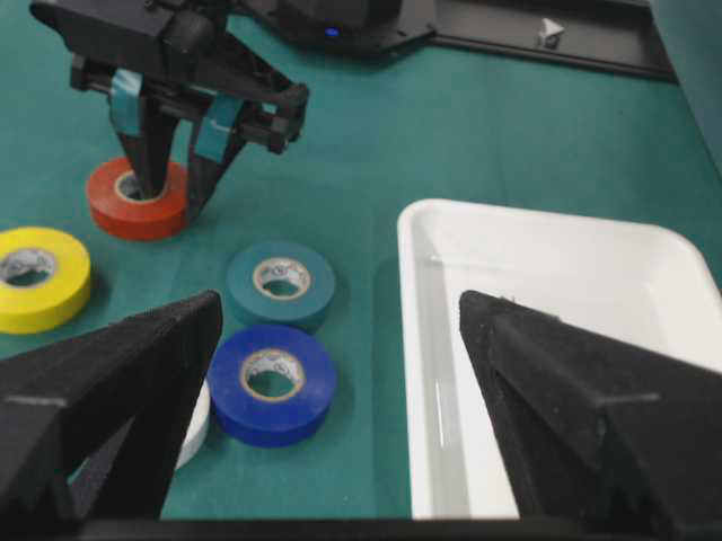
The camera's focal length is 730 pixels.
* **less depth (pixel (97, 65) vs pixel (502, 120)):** Pixel (97, 65)
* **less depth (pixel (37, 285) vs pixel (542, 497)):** Pixel (542, 497)
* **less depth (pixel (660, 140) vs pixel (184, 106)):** Pixel (184, 106)
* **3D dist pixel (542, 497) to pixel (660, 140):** 665 millimetres
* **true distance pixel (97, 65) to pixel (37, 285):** 136 millimetres
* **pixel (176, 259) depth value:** 489 millimetres
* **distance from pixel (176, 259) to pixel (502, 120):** 347 millimetres
